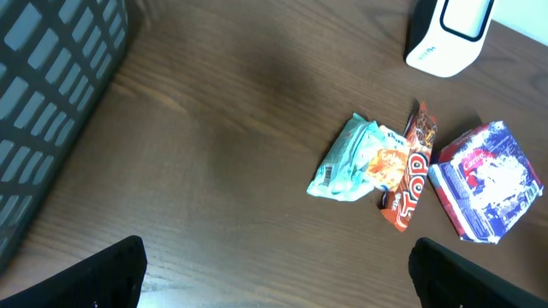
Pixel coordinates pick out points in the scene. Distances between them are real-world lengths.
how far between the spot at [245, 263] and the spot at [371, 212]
17.4 cm
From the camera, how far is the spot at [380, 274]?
35.1 cm
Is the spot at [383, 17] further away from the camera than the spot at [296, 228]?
Yes
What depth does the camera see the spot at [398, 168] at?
34.8 cm
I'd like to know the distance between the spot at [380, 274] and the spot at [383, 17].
37.8 cm
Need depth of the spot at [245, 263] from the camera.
31.3 cm
